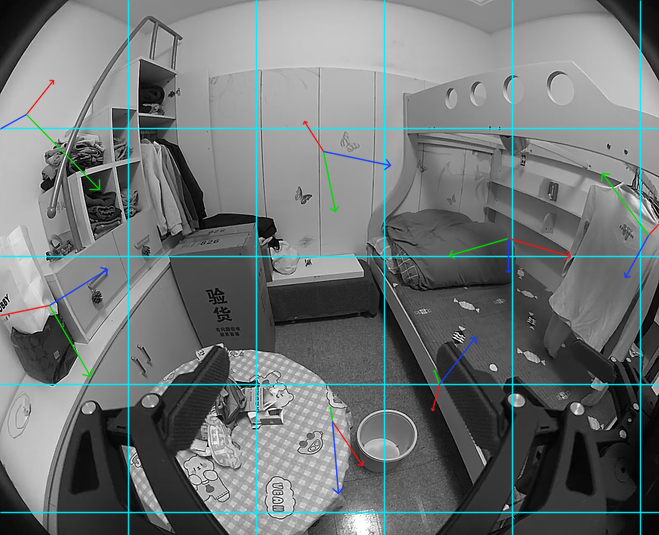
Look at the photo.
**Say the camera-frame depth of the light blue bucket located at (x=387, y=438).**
1.0 meters.

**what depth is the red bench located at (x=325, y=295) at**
1.8 meters.

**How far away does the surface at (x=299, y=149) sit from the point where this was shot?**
1.6 meters.

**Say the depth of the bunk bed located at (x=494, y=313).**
1.2 meters.

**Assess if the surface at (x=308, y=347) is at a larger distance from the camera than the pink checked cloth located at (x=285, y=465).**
Yes.

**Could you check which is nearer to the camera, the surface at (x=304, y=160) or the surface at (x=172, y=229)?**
The surface at (x=172, y=229).

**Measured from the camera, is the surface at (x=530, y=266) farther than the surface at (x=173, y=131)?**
Yes.

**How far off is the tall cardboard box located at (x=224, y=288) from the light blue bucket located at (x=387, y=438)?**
1.1 meters.

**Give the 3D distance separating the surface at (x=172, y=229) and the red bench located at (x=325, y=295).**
1.1 meters.

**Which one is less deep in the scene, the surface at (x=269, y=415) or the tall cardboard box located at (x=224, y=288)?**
The surface at (x=269, y=415).

